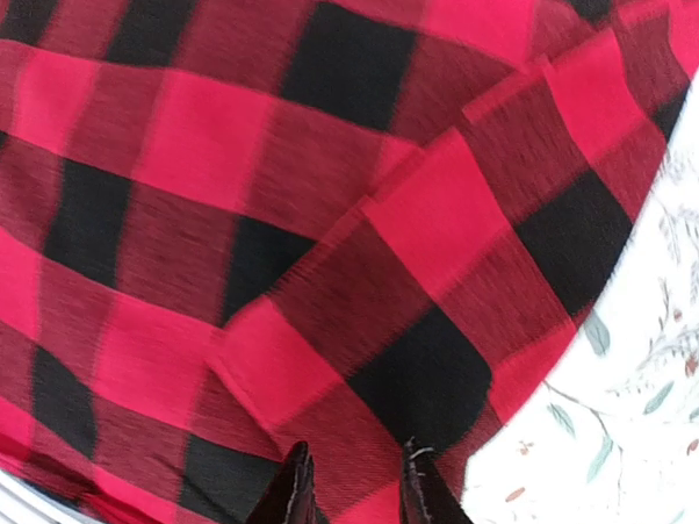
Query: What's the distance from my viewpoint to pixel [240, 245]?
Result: About 12.6 cm from the camera.
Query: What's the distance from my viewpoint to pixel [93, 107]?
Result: About 12.2 cm from the camera.
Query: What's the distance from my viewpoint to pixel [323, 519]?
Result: About 12.0 cm from the camera.
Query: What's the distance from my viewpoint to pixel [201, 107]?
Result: About 12.2 cm from the camera.
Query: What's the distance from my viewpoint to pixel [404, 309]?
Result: About 12.6 cm from the camera.
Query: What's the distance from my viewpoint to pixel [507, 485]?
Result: About 14.1 cm from the camera.
